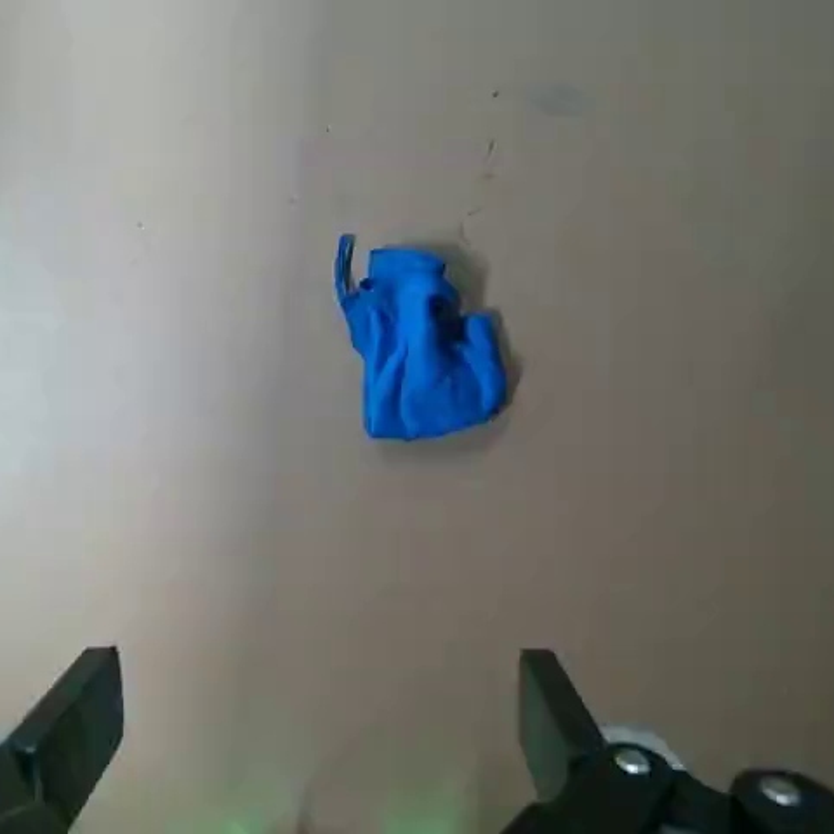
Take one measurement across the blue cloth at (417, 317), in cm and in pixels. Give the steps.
True size ~ 13.9 cm
Edge pixels: (403, 250), (442, 435)
Size in the image = sqrt((442 - 403)**2 + (435 - 250)**2) = 189 px
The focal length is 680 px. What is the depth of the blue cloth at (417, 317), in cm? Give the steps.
Depth = focal length * true size / size in the image = 680 * 13.9 / 189 = 50.0 cm
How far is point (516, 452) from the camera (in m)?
0.538
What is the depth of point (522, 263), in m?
0.503
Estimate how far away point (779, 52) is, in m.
0.466
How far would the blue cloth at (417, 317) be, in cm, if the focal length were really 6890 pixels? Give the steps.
Depth = focal length * true size / size in the image = 6890 * 13.9 / 189 = 506.7 cm
